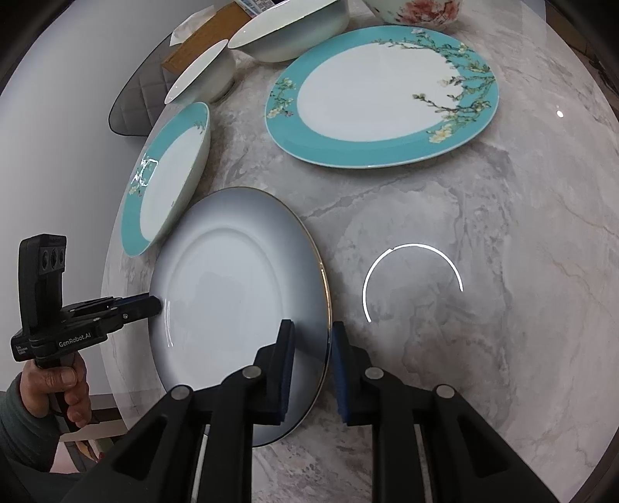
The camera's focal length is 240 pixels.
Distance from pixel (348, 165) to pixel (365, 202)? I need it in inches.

The real-world distance between pixel (365, 202) and pixel (348, 165) is approximately 1.0 inches.

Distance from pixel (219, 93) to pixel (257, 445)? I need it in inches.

The real-world distance between pixel (257, 445) and pixel (219, 93) is approximately 15.2 inches.

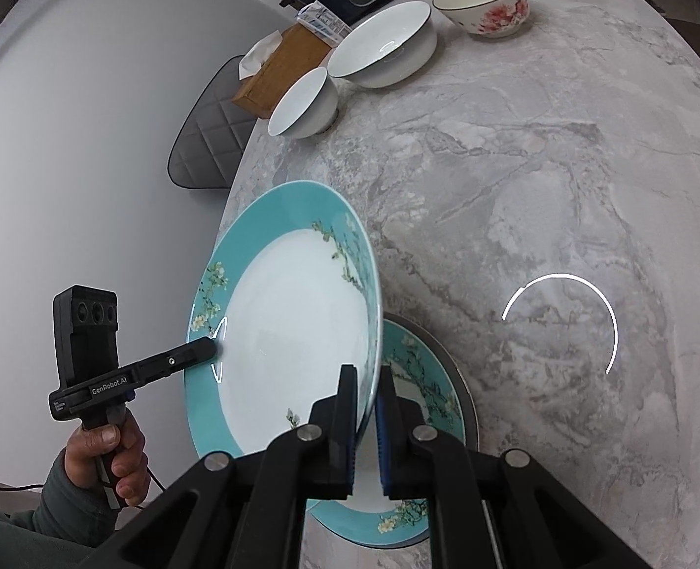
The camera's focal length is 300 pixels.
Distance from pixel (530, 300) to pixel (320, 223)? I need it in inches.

The real-world distance between pixel (320, 223) and pixel (530, 300) is approximately 5.7 inches.

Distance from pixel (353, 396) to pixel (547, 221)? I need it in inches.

The real-world distance between pixel (547, 221) and pixel (353, 396) is approximately 7.0 inches.

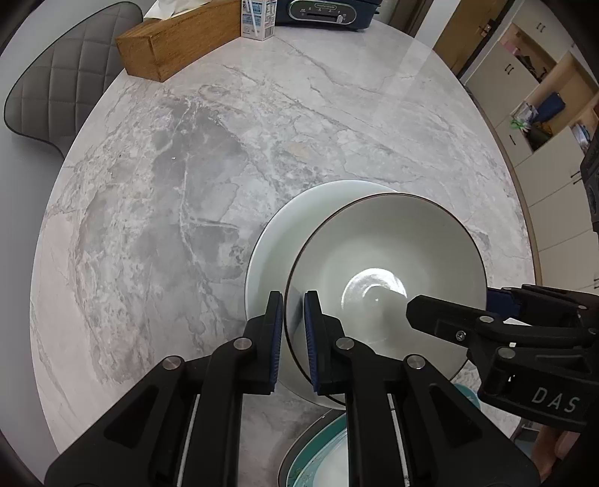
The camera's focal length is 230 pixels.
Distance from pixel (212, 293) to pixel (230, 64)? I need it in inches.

The real-world distance between pixel (230, 64) and pixel (212, 293) is approximately 15.0 inches.

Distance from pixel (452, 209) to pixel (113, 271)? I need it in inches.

The real-world distance between pixel (113, 271) and pixel (452, 209) is approximately 17.4 inches.

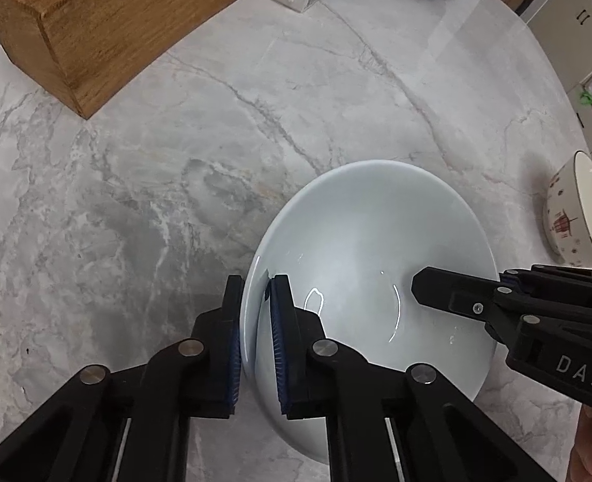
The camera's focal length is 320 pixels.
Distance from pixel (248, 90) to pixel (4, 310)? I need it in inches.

The real-world distance between pixel (4, 310) and pixel (248, 90) is approximately 9.4 inches.

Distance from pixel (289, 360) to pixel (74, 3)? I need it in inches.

The real-world distance between pixel (74, 3) and pixel (289, 360) is approximately 7.7 inches.

